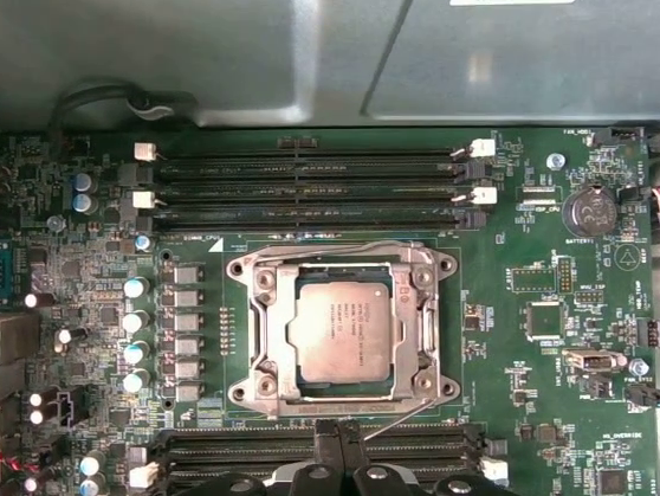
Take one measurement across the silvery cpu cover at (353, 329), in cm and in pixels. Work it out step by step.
Physical size ≈ 8.3 cm
Edges: (248, 332), (437, 327)
Apparent size = √((437 - 248)² + (332 - 327)²) = 189 px
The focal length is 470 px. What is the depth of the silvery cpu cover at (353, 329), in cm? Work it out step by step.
Distance from the camera = focal length · physical size / apparent size = 470 · 8.3 / 189 = 20.6 cm
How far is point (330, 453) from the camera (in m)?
0.120
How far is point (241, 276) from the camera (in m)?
0.209
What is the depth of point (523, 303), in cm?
21.2
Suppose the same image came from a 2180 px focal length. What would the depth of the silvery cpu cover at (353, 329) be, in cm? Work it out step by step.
Distance from the camera = focal length · physical size / apparent size = 2180 · 8.3 / 189 = 95.7 cm
